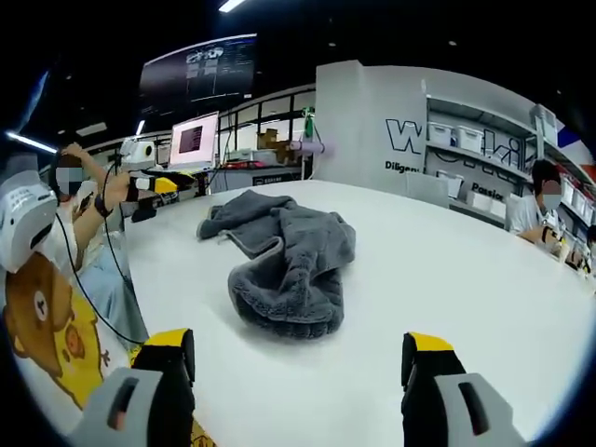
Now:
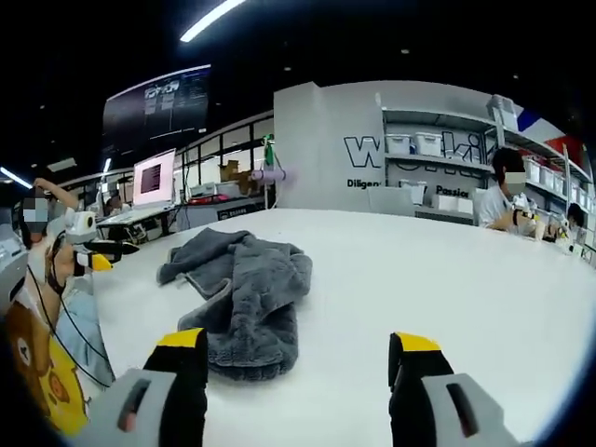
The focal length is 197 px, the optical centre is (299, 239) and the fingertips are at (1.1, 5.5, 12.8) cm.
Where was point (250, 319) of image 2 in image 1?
[308, 275]
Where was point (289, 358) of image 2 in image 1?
[337, 318]
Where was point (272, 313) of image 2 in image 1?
[321, 274]
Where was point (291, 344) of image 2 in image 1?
[339, 306]
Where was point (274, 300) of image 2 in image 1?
[327, 261]
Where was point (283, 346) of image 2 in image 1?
[333, 306]
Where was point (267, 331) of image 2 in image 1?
[318, 291]
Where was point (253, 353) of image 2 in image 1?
[308, 308]
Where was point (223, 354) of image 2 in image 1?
[278, 307]
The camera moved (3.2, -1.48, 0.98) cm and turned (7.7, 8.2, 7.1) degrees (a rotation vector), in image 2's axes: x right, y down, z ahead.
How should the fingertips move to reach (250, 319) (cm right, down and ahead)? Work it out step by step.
Match in image 1: (308, 275)
Lens distortion: too large to triangulate
Depth ~ 16.1 cm
Right of the camera ~ -4.3 cm
Down from the camera ~ 7.2 cm
From the fingertips = (right, down, depth) - fingertips = (-4.3, 7.2, 16.1) - (1.1, 5.5, 12.8) = (-5.4, 1.7, 3.3) cm
Between the fingers? no
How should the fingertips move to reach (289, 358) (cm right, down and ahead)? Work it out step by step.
Match in image 1: (337, 318)
Lens distortion: too large to triangulate
Depth ~ 15.5 cm
Right of the camera ~ -0.9 cm
Down from the camera ~ 10.8 cm
From the fingertips = (right, down, depth) - fingertips = (-0.9, 10.8, 15.5) - (1.1, 5.5, 12.8) = (-2.0, 5.3, 2.7) cm
Between the fingers? no
